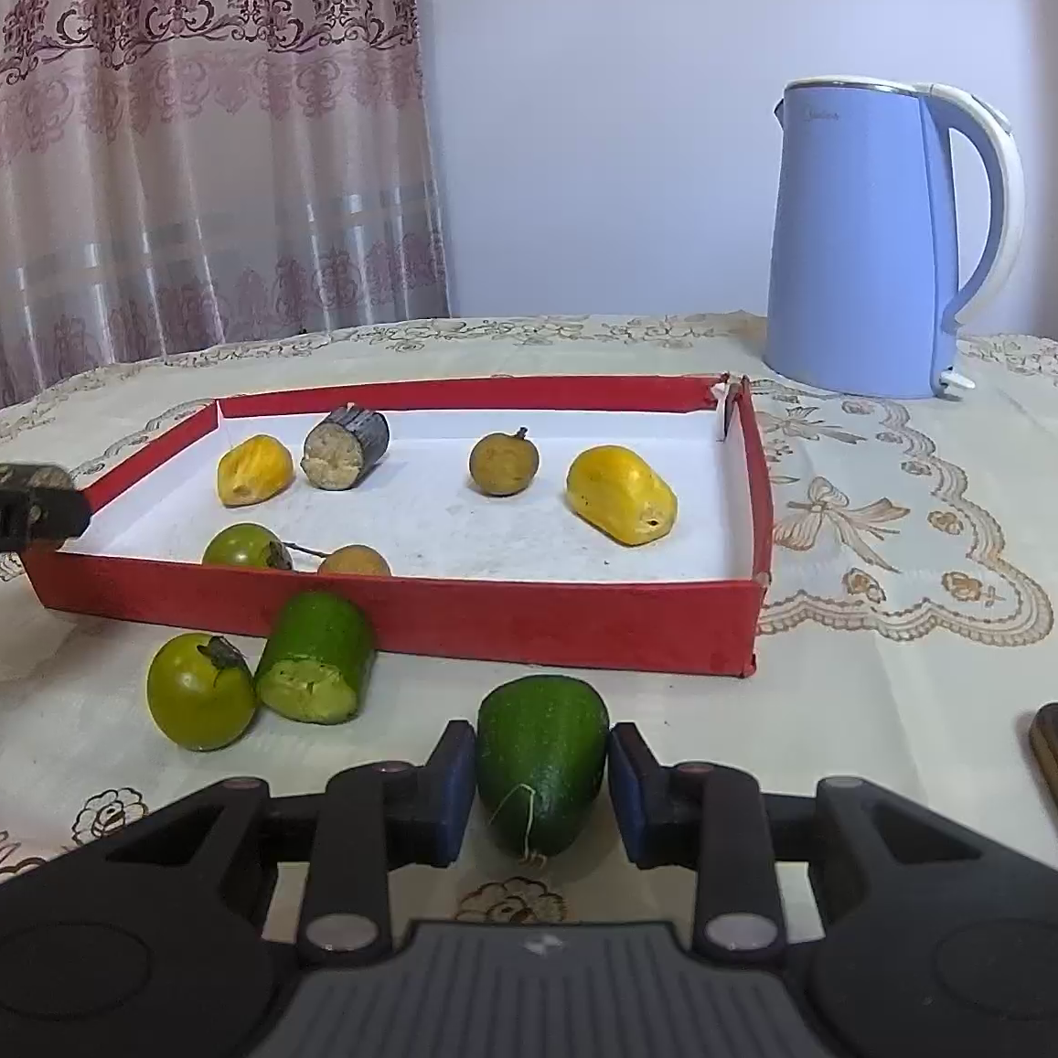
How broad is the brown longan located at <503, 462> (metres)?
~0.033 metres
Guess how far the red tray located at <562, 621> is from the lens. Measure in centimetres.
~20.1 centimetres
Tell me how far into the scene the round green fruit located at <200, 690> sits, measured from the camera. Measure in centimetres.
~17.5 centimetres
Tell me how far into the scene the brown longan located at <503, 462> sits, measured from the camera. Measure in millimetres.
~303 millimetres
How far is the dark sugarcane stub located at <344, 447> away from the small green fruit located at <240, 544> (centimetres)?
~10.6 centimetres
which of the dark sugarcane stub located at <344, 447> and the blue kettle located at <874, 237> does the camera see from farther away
the blue kettle
